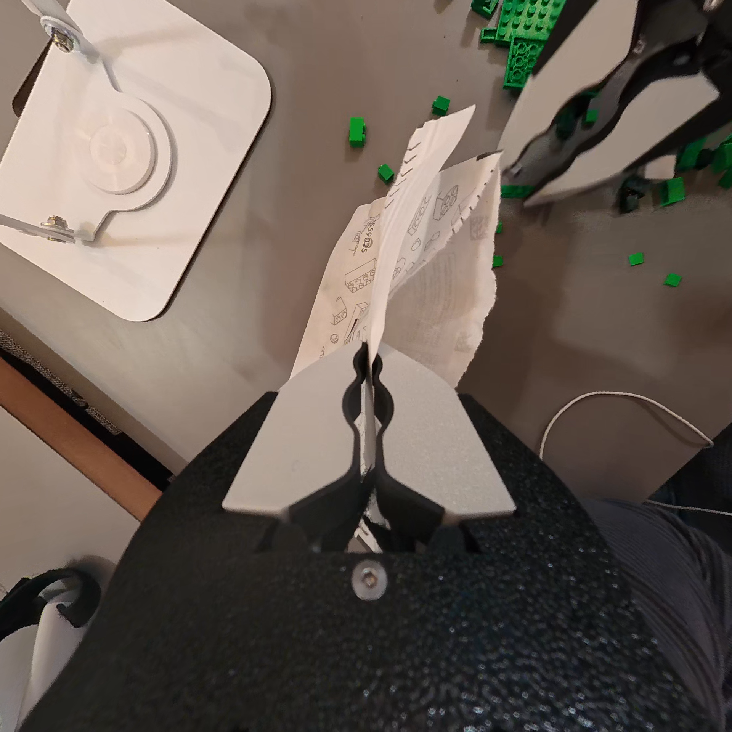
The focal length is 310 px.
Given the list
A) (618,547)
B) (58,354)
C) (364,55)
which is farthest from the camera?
(58,354)

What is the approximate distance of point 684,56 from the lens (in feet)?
0.484

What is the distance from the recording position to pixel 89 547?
0.230 metres

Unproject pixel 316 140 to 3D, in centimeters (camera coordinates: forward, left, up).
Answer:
(23.8, 3.8, 17.5)

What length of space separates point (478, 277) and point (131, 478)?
0.294 metres

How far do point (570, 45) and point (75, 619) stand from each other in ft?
1.482

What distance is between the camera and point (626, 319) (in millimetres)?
241

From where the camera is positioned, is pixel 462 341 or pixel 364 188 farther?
pixel 364 188

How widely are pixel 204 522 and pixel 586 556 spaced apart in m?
0.073

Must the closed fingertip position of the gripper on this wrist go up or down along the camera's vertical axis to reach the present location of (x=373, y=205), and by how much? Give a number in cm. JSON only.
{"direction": "up", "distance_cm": 11.4}

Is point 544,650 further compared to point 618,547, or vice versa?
point 618,547

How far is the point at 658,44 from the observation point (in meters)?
0.214

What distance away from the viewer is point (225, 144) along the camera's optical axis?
23.8cm

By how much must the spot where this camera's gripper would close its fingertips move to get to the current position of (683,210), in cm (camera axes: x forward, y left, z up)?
(8.6, -23.7, 10.7)

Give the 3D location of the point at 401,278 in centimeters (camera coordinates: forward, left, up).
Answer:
(14.1, -1.6, 4.0)

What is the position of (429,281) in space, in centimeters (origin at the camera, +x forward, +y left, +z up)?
(15.4, -3.2, 4.2)

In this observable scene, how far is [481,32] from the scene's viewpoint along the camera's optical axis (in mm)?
221

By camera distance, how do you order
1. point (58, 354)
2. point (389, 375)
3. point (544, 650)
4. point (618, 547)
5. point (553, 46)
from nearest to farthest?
point (544, 650)
point (389, 375)
point (553, 46)
point (618, 547)
point (58, 354)

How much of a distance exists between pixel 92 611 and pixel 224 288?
256mm

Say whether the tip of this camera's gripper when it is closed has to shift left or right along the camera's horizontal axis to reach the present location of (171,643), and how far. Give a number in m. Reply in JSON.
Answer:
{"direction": "left", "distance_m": 0.028}

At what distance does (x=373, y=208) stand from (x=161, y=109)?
18.2cm

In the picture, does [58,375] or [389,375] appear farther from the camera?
[58,375]

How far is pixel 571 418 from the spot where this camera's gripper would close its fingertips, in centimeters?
20.6

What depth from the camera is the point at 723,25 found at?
4.83 inches

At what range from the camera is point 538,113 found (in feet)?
0.566

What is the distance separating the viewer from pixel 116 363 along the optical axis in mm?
265

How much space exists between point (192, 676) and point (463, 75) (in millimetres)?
331
